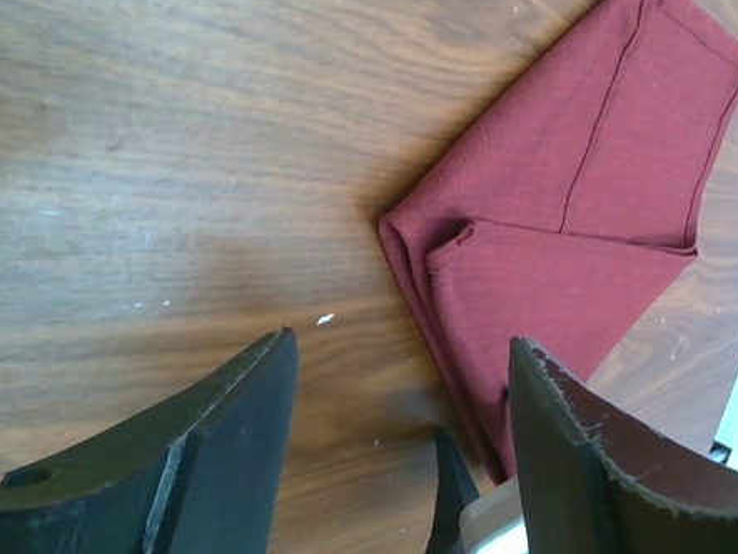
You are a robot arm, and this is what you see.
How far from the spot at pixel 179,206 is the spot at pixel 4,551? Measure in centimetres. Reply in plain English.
distance from the spot at pixel 4,551 to the spot at pixel 179,206 is roughly 18.6 centimetres
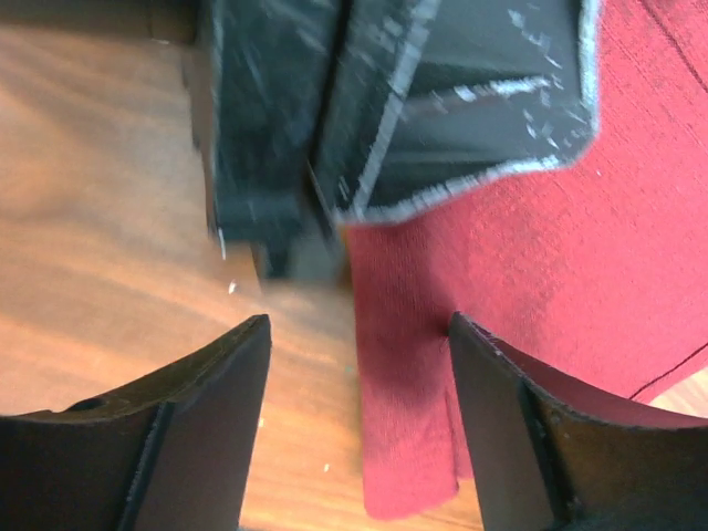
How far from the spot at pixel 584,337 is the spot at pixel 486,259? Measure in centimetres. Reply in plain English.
distance from the spot at pixel 486,259 to the spot at pixel 584,337 is roughly 7.0 centimetres
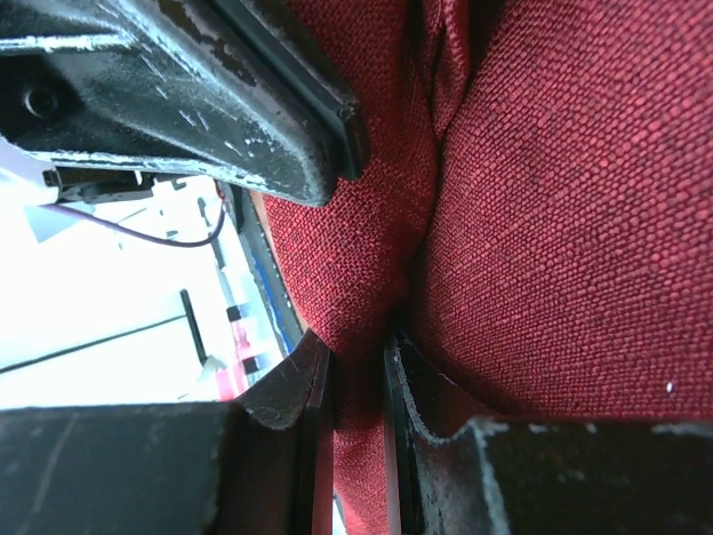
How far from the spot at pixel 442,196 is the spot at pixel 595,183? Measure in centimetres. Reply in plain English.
distance from the spot at pixel 595,183 to the spot at pixel 442,196 is roughly 3.8 centimetres
